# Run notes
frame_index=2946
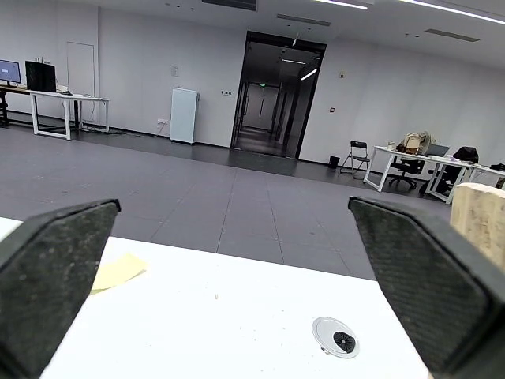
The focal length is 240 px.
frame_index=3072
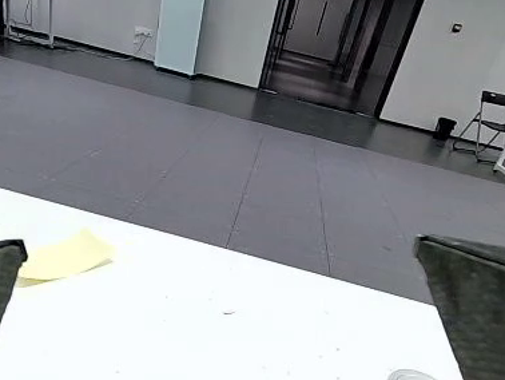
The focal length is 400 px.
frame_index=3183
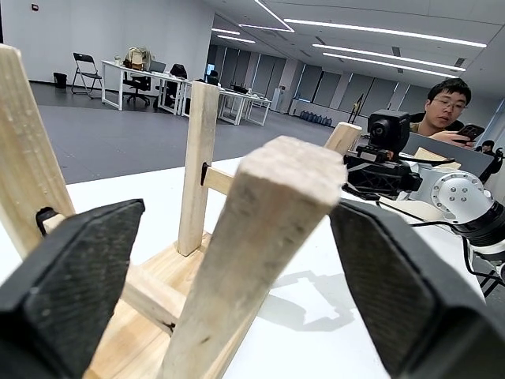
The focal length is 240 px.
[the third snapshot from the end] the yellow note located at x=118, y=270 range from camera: 37 centimeters
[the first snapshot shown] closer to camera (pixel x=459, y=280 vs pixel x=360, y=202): Pixel x=459, y=280
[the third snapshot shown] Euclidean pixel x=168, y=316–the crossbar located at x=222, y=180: 14 centimeters
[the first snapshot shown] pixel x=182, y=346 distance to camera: 27 centimeters
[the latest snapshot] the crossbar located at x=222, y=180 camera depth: 26 centimeters
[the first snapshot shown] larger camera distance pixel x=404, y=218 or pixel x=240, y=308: Pixel x=240, y=308
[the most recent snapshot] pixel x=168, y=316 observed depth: 17 centimeters
